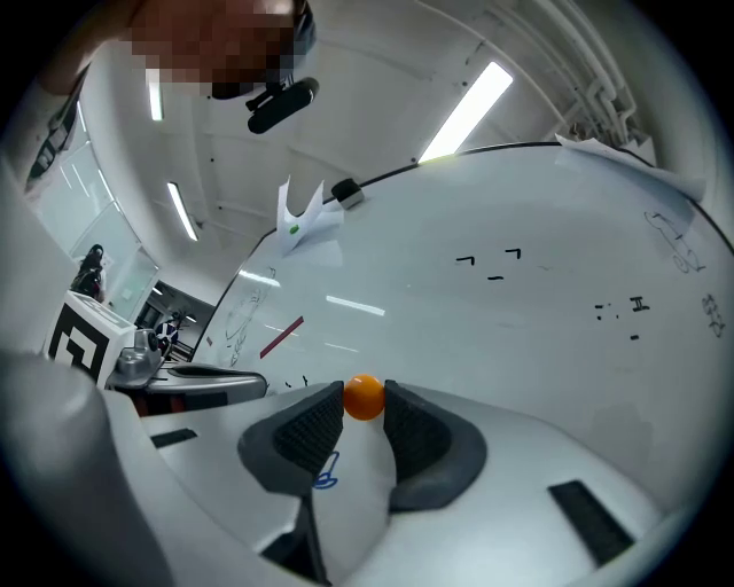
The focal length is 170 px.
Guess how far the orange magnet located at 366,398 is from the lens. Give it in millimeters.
About 102 mm from the camera.
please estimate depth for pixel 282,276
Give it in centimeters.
The depth is 29.9 cm.
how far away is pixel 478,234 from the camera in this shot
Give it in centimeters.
I'd estimate 15.6 cm.
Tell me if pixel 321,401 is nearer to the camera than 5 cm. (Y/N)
N
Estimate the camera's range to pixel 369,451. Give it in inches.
Roughly 3.7 in.
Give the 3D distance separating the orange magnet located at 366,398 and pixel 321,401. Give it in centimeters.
~3.3 cm
